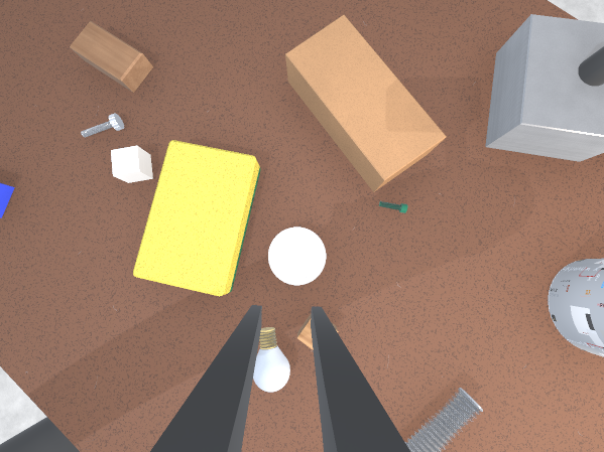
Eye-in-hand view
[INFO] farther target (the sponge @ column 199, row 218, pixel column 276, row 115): Pixel column 276, row 115.
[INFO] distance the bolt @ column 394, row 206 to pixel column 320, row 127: 97 mm.
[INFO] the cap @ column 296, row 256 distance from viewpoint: 247 mm.
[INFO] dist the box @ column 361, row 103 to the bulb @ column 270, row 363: 210 mm.
